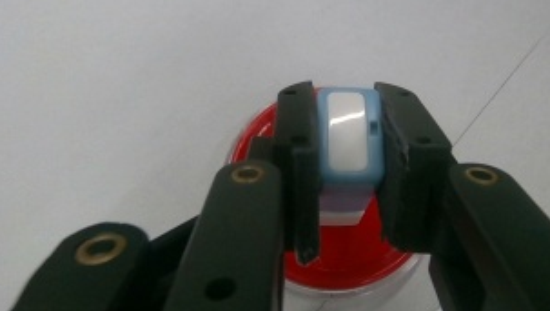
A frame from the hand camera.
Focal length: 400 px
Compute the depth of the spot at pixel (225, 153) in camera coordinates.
roughly 0.162 m
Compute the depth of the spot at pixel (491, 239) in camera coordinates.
roughly 0.058 m
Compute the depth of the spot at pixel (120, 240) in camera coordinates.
roughly 0.066 m
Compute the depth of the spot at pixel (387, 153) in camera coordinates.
roughly 0.093 m
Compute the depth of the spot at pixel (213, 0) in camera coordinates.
roughly 0.190 m
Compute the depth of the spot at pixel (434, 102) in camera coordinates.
roughly 0.164 m
